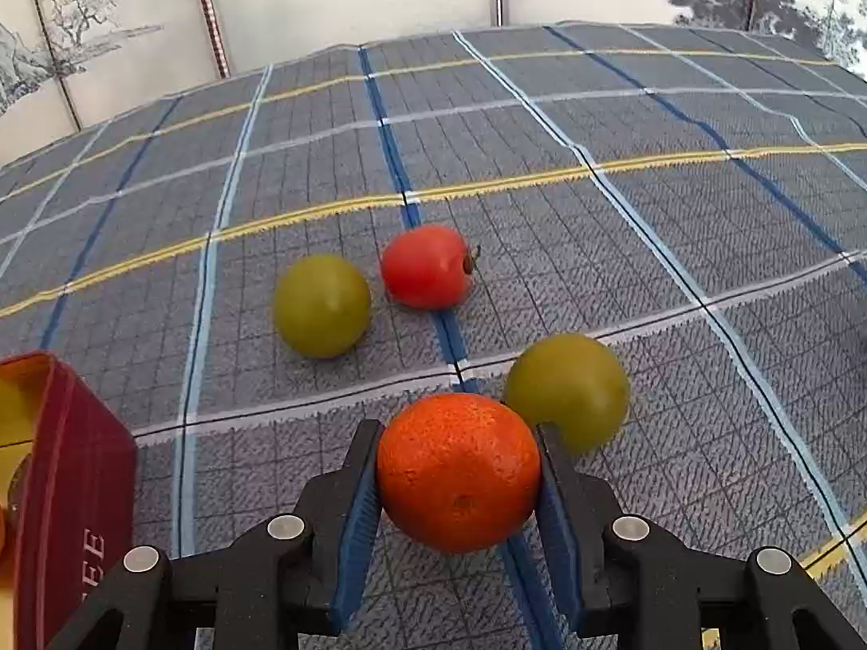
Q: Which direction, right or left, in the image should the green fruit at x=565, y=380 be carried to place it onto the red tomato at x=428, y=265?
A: Left
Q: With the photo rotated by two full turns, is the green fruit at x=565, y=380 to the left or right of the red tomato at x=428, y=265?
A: Right
